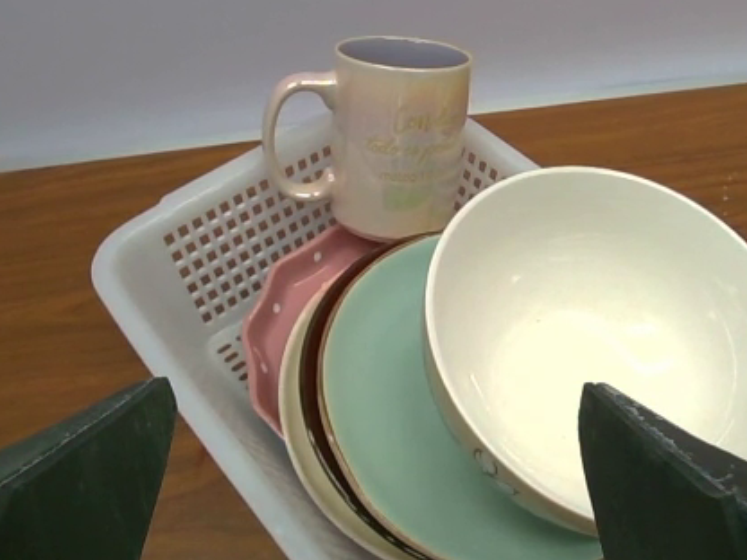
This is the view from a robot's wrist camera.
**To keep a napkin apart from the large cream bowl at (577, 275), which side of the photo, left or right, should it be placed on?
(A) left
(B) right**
(A) left

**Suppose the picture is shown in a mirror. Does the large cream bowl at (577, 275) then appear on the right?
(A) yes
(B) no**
(B) no

